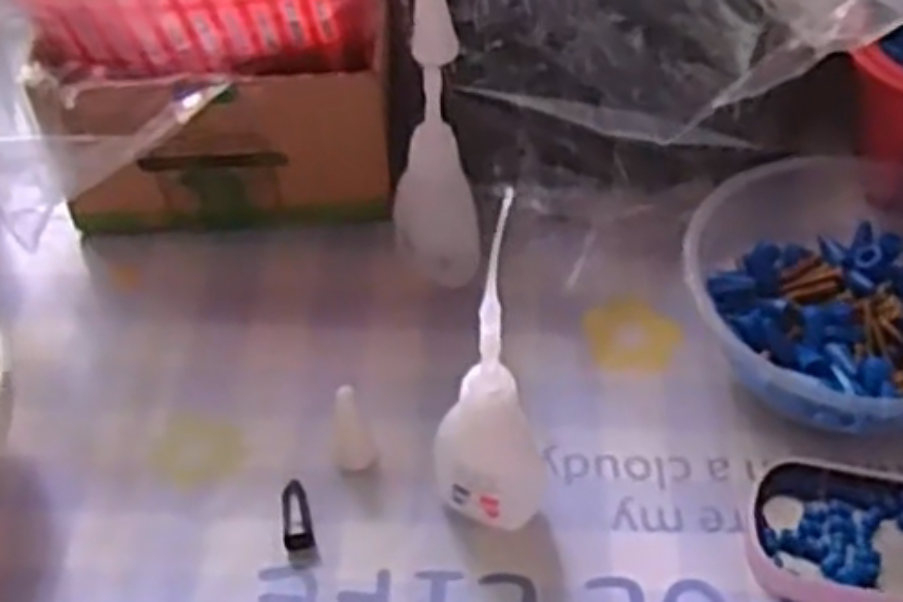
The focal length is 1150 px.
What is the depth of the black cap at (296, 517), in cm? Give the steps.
Opposite edges: (290, 479), (302, 555)
Actual span ≈ 2.5 cm
Span in pixels = √((302 - 290)² + (555 - 479)²) = 77 px
Distance from the camera = focal length × actual span / span in pixels = 1150 × 2.5 / 77 = 37.3 cm
